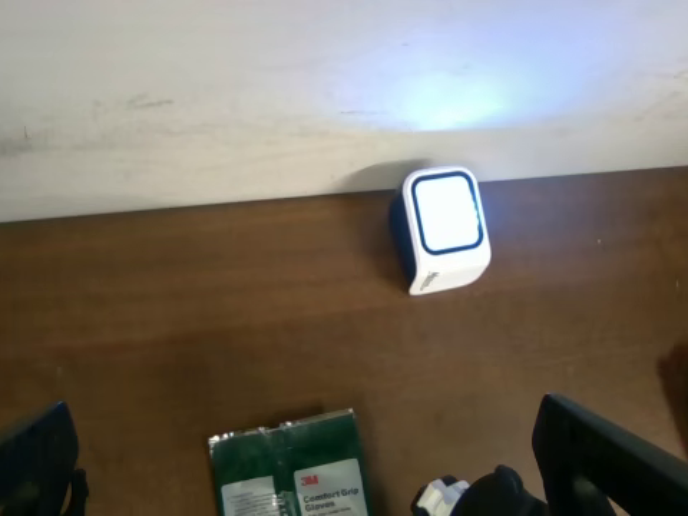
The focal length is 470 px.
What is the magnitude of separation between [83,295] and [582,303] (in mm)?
577

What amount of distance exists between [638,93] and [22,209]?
672mm

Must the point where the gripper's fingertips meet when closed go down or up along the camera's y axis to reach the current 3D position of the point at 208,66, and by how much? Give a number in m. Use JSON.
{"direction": "up", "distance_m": 0.184}

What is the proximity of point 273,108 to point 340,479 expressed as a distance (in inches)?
13.67

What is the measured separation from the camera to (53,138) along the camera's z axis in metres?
0.390

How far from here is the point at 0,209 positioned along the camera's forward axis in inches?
18.41

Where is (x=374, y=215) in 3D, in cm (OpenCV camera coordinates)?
(3.7, -5.2, 58.0)

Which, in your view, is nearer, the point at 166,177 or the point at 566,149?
the point at 166,177

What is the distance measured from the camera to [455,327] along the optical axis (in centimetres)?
54.1

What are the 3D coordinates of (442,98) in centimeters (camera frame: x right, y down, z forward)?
(9.3, -15.3, 45.4)

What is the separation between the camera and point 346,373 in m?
0.495

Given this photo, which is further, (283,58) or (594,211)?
(594,211)

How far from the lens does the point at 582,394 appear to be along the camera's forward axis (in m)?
0.538

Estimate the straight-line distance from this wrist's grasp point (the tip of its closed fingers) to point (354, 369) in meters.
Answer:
0.413

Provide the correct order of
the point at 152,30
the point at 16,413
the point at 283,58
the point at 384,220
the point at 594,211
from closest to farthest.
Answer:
the point at 152,30 → the point at 283,58 → the point at 16,413 → the point at 384,220 → the point at 594,211

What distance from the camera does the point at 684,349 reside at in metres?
0.588

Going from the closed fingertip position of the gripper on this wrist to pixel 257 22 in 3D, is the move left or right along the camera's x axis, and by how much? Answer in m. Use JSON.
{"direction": "left", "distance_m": 0.054}

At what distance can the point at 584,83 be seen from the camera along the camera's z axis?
0.478m

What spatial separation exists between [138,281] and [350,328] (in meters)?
0.237

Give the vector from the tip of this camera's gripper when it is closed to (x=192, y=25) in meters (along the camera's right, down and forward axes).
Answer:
(-0.098, -0.198, 0.224)

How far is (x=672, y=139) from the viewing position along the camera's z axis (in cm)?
63.2

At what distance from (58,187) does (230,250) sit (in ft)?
0.617

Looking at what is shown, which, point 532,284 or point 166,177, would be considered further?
point 532,284

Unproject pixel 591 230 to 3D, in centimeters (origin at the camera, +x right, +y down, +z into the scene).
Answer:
(32.5, -3.7, 63.7)

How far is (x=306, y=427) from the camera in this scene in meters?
0.453

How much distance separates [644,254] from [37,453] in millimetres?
717

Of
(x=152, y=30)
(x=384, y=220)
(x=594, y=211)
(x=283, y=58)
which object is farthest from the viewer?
(x=594, y=211)
